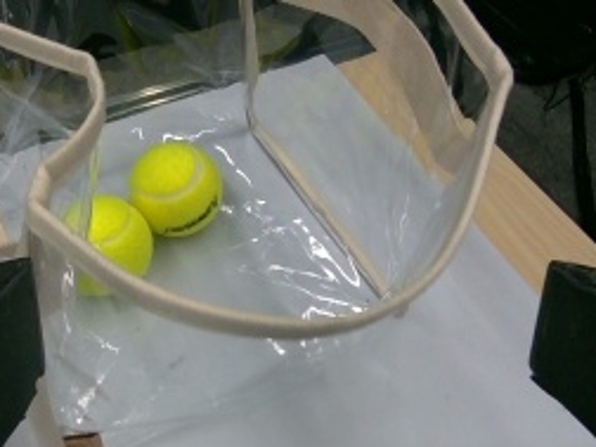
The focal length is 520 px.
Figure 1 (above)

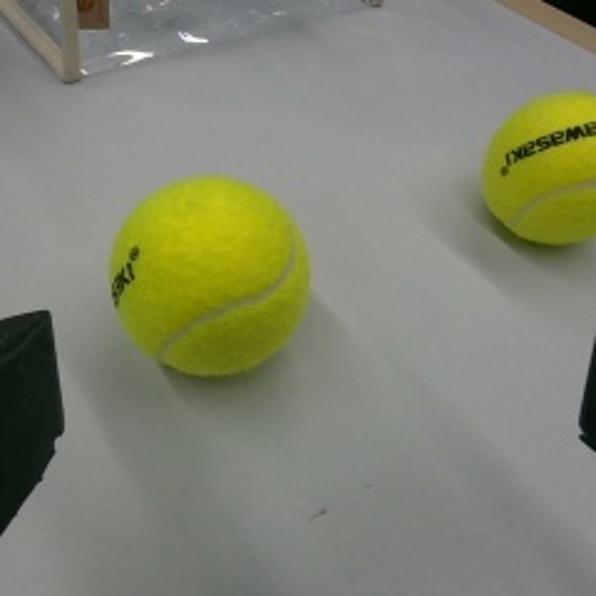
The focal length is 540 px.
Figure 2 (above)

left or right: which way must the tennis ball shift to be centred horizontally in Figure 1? right
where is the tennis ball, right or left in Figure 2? left
